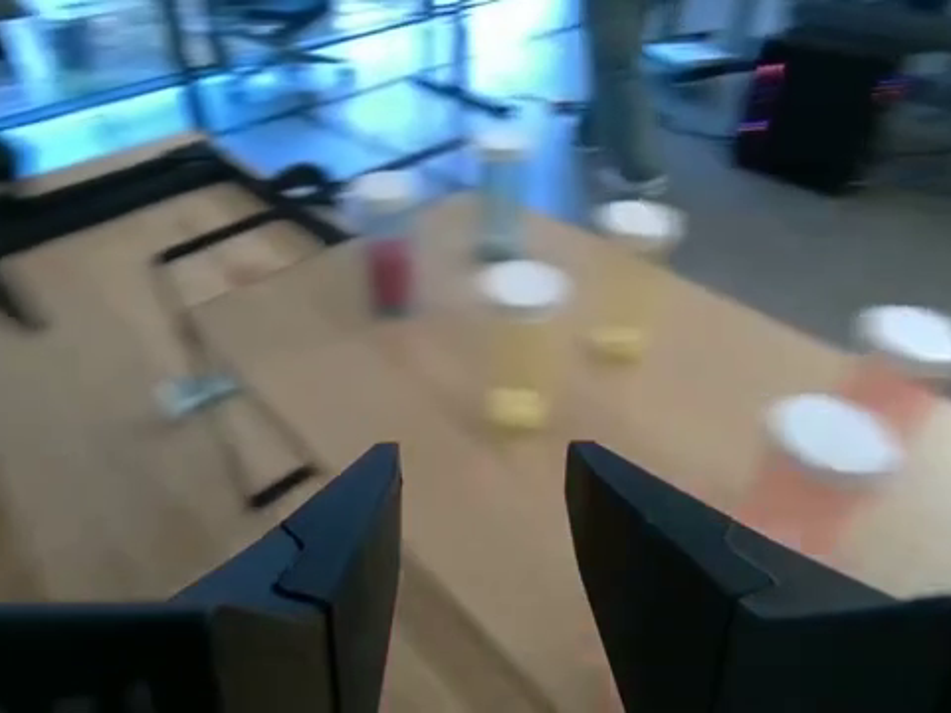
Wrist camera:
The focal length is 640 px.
Prompt: With the camera held level facing north, which way from centre lies the yellow bottle at (638, 224), east or west?
Response: East

Prompt: Relative to the yellow bottle at (638, 224), is a leftward gripper move in the camera view a move away from or toward it?
Response: Away from

